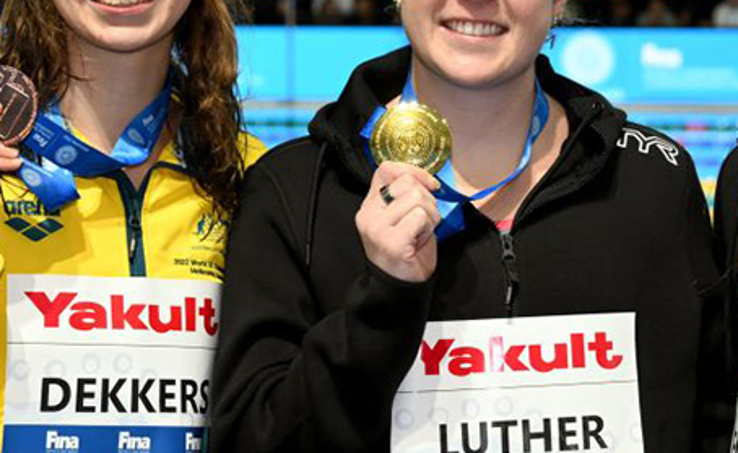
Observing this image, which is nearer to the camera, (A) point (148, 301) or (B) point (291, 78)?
(A) point (148, 301)

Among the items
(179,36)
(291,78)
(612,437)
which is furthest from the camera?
(291,78)

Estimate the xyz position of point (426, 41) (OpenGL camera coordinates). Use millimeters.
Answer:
(83, 266, -2193)

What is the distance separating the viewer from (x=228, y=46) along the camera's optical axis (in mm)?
2553

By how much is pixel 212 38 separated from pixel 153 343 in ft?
1.84

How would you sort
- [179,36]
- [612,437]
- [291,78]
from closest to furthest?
[612,437]
[179,36]
[291,78]

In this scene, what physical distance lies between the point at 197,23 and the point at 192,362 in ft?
2.01

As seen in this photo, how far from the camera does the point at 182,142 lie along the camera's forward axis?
95.1 inches

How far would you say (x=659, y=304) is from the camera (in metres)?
2.18

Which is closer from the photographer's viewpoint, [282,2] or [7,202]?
[7,202]

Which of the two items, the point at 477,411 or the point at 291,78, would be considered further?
the point at 291,78

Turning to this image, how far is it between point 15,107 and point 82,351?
364 millimetres

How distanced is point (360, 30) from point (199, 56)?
38.8 ft

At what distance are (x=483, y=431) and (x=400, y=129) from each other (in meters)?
0.44

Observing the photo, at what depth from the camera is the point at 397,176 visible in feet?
6.62

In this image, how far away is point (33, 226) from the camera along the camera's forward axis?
228 cm

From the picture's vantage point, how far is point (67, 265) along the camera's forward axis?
89.2 inches

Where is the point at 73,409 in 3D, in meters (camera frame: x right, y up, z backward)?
(-0.42, -0.26, -2.24)

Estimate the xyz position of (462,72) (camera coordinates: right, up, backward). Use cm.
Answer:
(13, 22, -217)

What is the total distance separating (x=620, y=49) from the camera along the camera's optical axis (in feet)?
45.8

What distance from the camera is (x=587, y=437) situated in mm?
2141

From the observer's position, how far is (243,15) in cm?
277

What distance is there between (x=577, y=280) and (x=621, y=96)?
475 inches
